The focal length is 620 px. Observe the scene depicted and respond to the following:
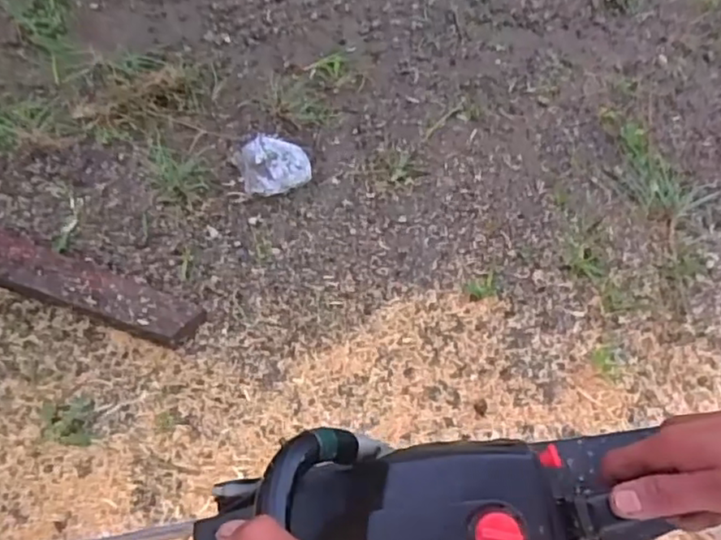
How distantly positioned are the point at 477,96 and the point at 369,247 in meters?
0.504

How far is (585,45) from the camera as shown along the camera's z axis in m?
1.651

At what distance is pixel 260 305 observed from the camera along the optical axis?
42.12 inches

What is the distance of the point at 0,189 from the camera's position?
3.643 feet

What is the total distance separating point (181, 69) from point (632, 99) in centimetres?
106.6

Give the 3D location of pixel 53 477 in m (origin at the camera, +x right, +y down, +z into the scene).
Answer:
(-0.447, 0.303, 0.890)

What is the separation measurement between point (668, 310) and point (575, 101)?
1.802ft

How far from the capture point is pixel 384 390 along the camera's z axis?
3.378 ft

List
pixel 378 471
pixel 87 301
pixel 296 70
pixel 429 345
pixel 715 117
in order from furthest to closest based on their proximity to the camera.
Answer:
pixel 715 117 → pixel 296 70 → pixel 429 345 → pixel 87 301 → pixel 378 471

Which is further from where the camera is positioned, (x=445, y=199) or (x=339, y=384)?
(x=445, y=199)

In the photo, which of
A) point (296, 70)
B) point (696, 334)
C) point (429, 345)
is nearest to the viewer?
point (429, 345)

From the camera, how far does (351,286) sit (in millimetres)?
1116

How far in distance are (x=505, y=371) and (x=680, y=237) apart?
0.529m

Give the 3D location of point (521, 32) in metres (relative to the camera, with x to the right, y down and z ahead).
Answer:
(0.414, -0.612, 1.611)

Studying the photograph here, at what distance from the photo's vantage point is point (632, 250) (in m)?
1.259

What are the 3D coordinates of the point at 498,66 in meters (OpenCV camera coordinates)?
(0.332, -0.487, 1.502)

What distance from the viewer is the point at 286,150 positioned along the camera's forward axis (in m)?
1.245

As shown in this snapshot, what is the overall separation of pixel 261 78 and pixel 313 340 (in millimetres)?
626

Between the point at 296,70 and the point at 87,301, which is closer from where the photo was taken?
the point at 87,301

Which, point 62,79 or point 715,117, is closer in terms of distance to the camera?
point 62,79

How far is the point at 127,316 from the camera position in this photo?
968 mm

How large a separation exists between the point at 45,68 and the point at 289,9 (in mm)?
560

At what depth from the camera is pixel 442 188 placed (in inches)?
49.50
